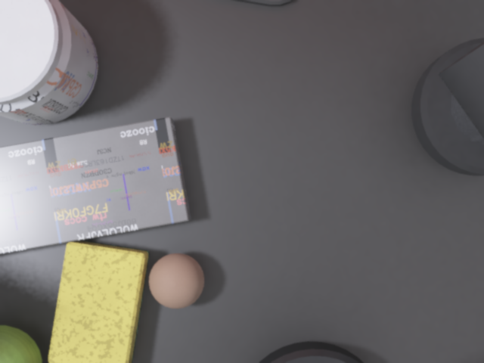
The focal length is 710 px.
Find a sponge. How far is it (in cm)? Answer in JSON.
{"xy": [98, 303], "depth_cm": 50.6}
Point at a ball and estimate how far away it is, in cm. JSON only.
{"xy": [176, 280], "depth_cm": 49.6}
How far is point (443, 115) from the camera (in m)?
0.50
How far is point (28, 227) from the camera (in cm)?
51.0
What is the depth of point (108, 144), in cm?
51.1
